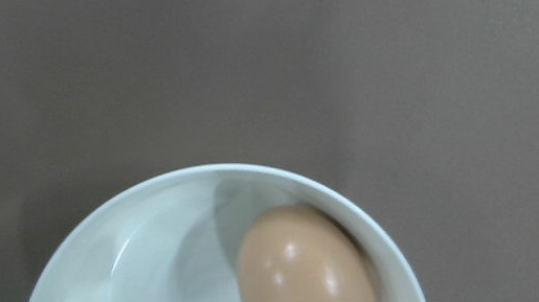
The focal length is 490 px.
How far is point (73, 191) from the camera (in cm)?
18.2
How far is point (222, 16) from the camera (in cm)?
18.3
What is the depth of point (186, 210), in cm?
17.6
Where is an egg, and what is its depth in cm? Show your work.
Position in the image: (306, 287)
Endpoints: (237, 275), (369, 275)
Size in pixels = 369 - 237 = 132 px
Actual size ≈ 4.2 cm
Depth = focal length * actual size / size in pixels = 490 * 4.2 / 132 = 15.6 cm
